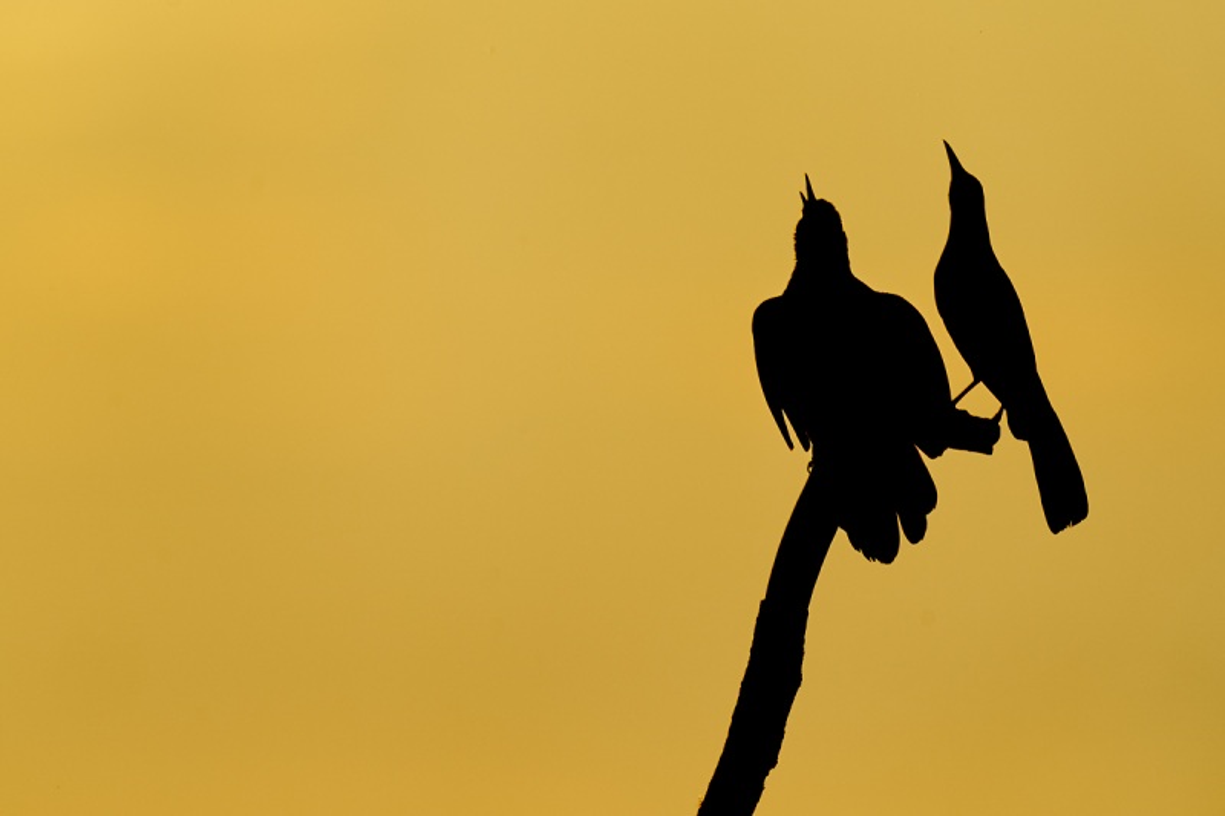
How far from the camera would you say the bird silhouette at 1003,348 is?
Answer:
roughly 1.43 m
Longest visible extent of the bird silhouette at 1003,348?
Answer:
roughly 0.28 m
